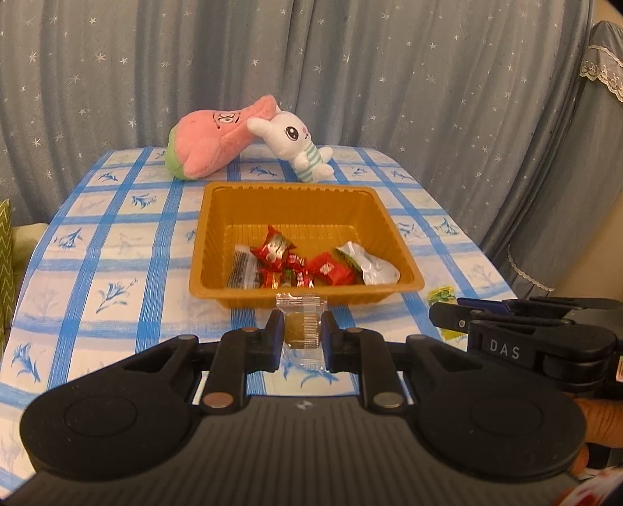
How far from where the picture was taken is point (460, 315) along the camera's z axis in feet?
0.651

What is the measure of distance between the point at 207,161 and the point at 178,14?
43.1 cm

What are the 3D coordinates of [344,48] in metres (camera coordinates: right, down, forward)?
(0.100, -0.489, 0.597)

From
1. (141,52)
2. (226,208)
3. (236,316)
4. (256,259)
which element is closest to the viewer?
(236,316)

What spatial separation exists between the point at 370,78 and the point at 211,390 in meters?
0.875

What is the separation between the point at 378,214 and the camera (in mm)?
429

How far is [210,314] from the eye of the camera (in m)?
0.328

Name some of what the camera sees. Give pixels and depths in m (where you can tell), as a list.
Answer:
- blue-checked cloth [117,241]: 0.385 m
- orange tray [218,218]
- white packet [374,267]: 0.381 m
- clear-wrapped brown candy [302,325]

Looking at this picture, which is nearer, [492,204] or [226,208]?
[226,208]

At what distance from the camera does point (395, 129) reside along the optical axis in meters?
0.852

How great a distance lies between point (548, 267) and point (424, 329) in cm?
117.1

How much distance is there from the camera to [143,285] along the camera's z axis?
34.0 cm

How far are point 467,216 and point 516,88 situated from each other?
2.025 ft

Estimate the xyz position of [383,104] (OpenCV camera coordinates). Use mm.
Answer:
(242, -432, 788)

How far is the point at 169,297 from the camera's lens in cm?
33.5

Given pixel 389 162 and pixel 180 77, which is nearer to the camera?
pixel 180 77

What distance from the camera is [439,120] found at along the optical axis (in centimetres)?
81.5

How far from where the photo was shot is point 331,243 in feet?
1.483
